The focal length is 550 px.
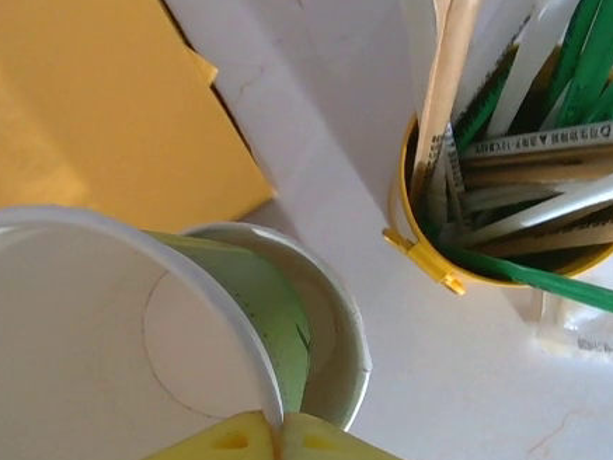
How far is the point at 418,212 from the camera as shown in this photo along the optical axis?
0.27 metres

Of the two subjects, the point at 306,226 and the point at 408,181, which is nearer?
the point at 408,181

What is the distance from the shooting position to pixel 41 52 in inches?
12.08

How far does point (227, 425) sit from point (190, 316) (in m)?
0.08

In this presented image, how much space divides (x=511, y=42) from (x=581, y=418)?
0.23 m

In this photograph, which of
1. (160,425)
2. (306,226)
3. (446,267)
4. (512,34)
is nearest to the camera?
(160,425)

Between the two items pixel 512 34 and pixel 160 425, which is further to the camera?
pixel 512 34

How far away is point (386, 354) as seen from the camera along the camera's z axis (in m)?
0.33

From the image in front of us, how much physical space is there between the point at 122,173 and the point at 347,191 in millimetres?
131

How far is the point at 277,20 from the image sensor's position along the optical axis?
351 millimetres

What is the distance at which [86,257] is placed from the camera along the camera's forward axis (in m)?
0.13

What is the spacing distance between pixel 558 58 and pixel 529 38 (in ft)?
0.14

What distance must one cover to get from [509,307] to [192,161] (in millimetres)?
196

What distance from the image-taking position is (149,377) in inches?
6.22

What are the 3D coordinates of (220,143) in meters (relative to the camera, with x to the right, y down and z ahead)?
(-0.045, -0.045, 0.286)

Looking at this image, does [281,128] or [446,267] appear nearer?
[446,267]

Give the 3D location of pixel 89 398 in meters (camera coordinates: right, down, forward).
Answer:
(-0.058, 0.045, 0.142)

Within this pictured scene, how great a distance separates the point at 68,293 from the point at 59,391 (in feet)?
0.09

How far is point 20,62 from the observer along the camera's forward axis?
308 mm

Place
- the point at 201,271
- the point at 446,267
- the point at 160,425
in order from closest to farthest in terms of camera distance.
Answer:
1. the point at 201,271
2. the point at 160,425
3. the point at 446,267

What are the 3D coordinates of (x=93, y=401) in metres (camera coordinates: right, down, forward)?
(-0.057, 0.046, 0.142)

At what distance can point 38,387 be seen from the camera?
5.16 inches

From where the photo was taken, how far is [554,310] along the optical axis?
314 mm
